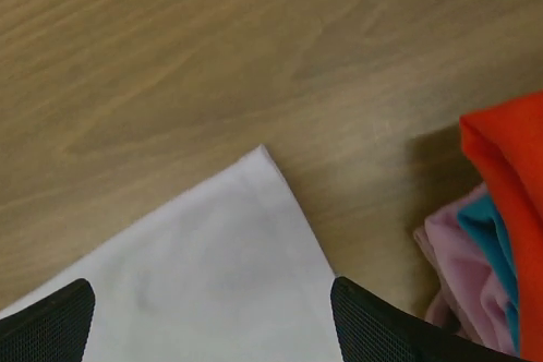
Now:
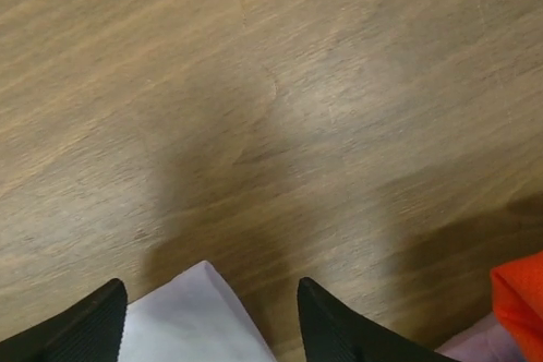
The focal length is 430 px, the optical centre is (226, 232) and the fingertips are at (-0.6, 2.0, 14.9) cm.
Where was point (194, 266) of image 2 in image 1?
[258, 151]
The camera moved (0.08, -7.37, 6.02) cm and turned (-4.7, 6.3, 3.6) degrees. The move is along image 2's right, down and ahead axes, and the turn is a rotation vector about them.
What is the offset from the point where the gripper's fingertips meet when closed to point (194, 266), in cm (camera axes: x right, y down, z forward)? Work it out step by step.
In image 1: (258, 151)
Lens distortion: small
With the camera's turn undone = (258, 151) rotated by (4.7, -6.3, -3.6) degrees = (204, 114)
Parallax in y = 114 - 266 = -152 px
Pixels from centre = 114 - 232 = -118 px
Depth = (focal length × move down - pixels from centre × move ahead) / parallax = (430 × (-7.37) - (-118) × 6.02) / (-152) = (-3169.1 - (-710.36)) / (-152) = -2458.74 / (-152) = 16.2 cm
Right of the camera = (x - centre x) × depth / focal length = (194 - 226) × 16.2 / 430 = -1.2 cm
Down from the camera = (y - centre y) × depth / focal length = (266 - 232) × 16.2 / 430 = 1.3 cm
From the fingertips = (right, down, depth) - fingertips = (-1.2, 1.3, 16.2) - (-0.6, 2.0, 14.9) = (-0.6, -0.7, 1.3) cm
Would the fingertips close on that exact spot? maybe
